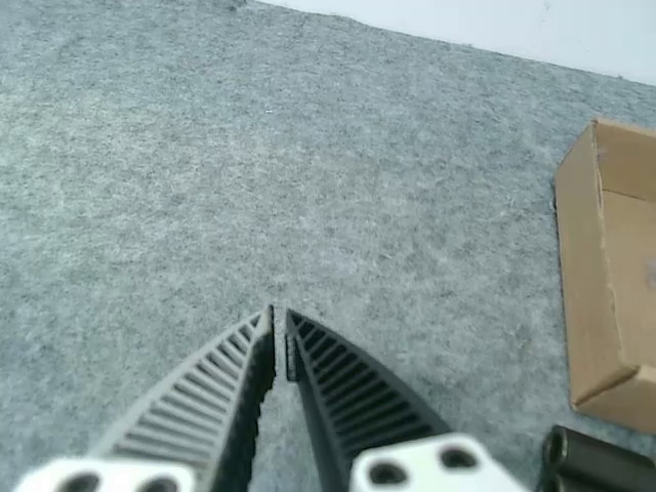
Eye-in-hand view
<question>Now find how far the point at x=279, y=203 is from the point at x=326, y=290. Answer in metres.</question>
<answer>Approximately 0.066 m</answer>
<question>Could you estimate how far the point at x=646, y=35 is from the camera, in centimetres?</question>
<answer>Approximately 39.7 cm</answer>
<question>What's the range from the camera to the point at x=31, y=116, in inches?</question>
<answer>Approximately 11.8 in</answer>
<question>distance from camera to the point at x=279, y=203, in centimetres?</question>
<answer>Approximately 28.0 cm</answer>
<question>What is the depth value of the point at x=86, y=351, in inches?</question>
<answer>Approximately 8.5 in</answer>
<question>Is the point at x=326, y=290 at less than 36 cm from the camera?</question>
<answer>Yep</answer>
